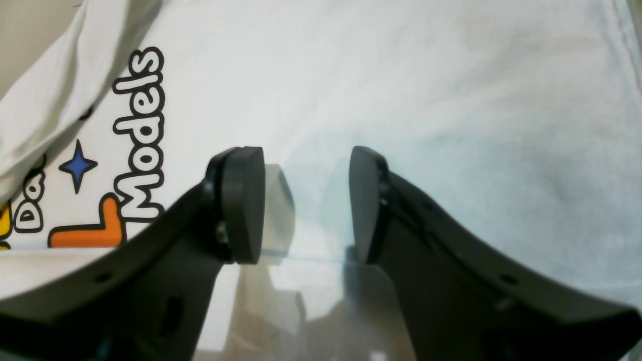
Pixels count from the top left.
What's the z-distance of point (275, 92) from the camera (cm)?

14.8cm.

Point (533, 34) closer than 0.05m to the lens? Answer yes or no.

No.

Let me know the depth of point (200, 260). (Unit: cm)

7.8cm.

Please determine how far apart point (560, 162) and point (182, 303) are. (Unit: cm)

14.9cm.

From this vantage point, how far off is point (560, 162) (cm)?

11.5cm.

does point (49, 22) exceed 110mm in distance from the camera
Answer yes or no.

Yes.

